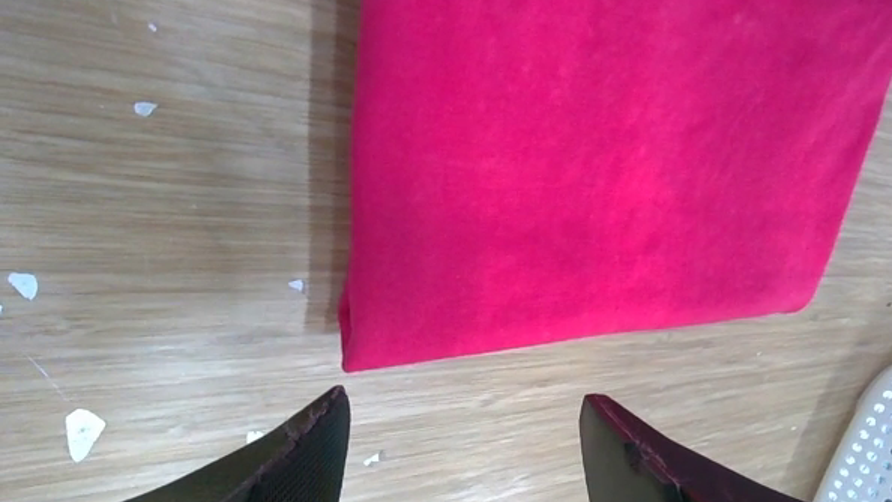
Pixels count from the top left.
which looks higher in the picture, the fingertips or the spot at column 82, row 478 the fingertips
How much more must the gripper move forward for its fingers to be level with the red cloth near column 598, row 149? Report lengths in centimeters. 9.0
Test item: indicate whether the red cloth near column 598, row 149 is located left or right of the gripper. right
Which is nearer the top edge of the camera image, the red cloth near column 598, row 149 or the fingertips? the red cloth near column 598, row 149
